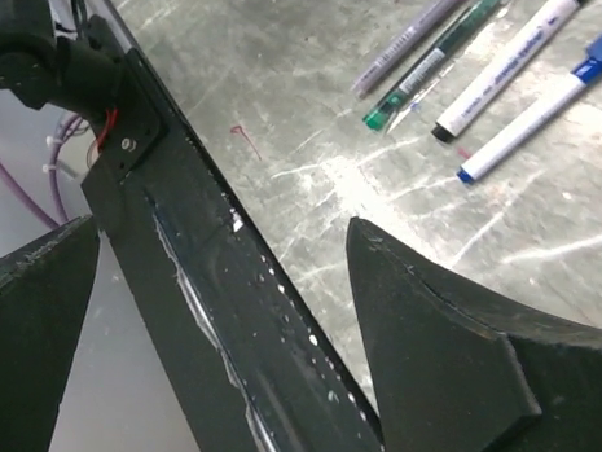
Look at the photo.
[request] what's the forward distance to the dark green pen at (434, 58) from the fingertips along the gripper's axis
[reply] about 6.0 inches
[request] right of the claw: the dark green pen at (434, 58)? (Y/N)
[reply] Y
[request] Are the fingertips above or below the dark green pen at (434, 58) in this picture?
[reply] below
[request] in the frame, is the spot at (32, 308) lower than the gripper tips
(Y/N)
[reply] Y
